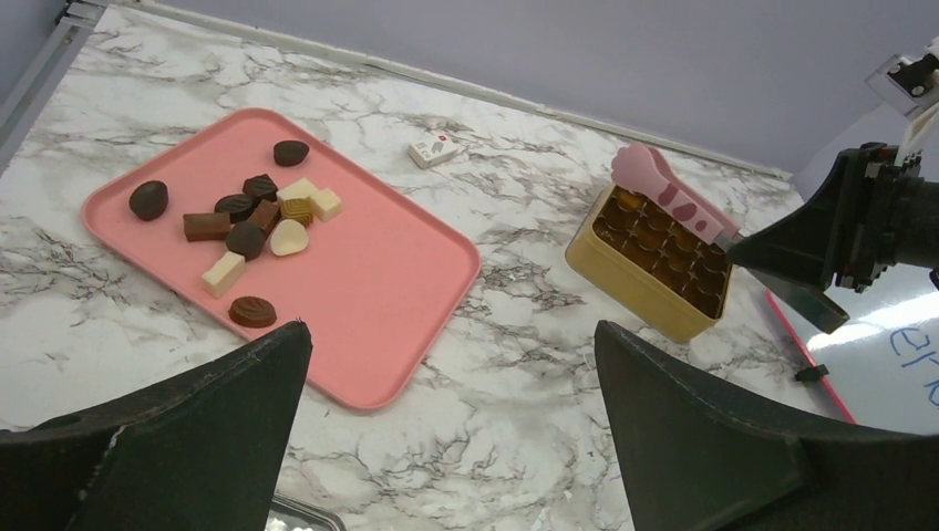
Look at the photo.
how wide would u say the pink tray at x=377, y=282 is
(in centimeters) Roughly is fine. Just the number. 31
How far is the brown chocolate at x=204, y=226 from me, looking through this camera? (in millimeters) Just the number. 409
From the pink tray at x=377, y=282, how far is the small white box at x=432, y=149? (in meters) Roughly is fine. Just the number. 0.20
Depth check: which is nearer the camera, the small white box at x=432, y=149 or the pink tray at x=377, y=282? pink tray
